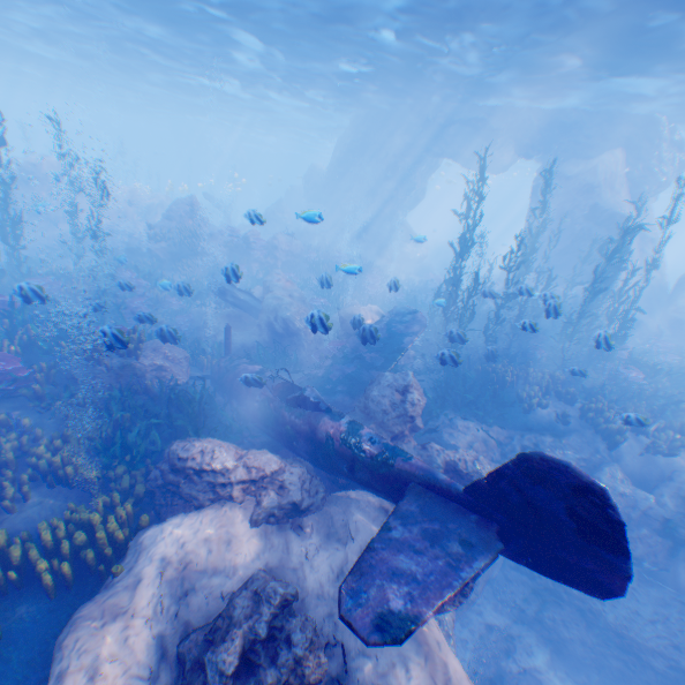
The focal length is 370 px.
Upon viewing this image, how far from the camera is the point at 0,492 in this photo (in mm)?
6722

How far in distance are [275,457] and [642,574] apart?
37.1ft

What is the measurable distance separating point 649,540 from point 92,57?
136 ft

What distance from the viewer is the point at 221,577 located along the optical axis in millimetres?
5418

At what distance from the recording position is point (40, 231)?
23324mm

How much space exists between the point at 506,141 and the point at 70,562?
30.9 metres

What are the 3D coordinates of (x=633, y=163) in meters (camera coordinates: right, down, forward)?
(17.10, -10.51, 22.30)

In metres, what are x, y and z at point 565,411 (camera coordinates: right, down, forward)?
(7.12, 2.21, 11.87)

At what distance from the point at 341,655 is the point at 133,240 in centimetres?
2699

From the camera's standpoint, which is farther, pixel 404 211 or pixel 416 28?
pixel 404 211

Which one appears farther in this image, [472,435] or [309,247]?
[309,247]

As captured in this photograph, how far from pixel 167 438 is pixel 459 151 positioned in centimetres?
2887

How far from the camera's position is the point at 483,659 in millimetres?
11027

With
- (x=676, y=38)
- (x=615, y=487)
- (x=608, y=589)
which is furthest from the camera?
(x=676, y=38)

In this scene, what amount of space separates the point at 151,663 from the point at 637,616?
1230cm

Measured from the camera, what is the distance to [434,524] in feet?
17.2

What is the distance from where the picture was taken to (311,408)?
915 centimetres

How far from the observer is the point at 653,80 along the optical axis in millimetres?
16860

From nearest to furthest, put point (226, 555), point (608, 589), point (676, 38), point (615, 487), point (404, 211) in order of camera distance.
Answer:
point (608, 589) < point (226, 555) < point (615, 487) < point (676, 38) < point (404, 211)

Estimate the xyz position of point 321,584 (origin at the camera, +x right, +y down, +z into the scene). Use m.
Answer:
(-0.34, 3.79, 5.67)

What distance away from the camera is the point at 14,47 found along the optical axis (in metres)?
28.3

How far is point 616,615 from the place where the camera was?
10.2 m

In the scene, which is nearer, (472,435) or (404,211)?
(472,435)
